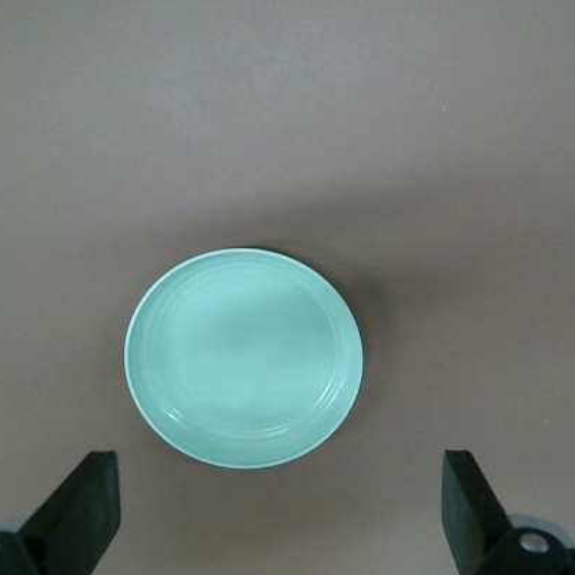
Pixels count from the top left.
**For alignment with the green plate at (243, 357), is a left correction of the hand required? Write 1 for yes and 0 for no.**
1

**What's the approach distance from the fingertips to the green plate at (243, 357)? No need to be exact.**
around 12 in

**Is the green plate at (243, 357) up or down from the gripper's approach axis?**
down

